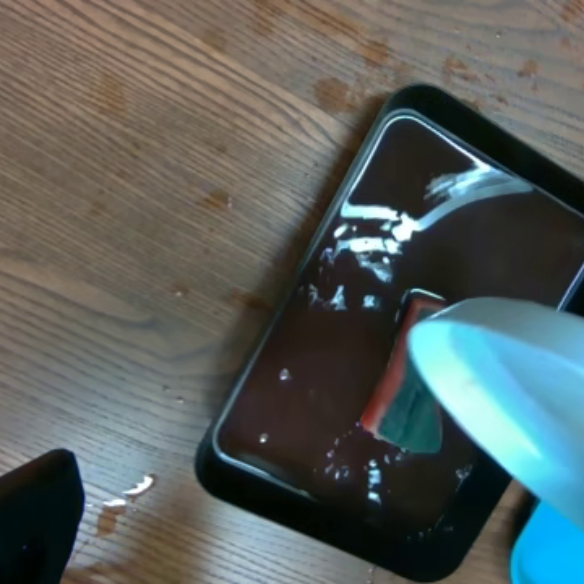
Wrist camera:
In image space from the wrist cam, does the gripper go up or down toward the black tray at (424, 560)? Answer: down
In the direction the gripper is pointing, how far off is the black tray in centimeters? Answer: 17.1
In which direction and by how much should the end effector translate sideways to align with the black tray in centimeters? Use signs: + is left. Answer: -5.9
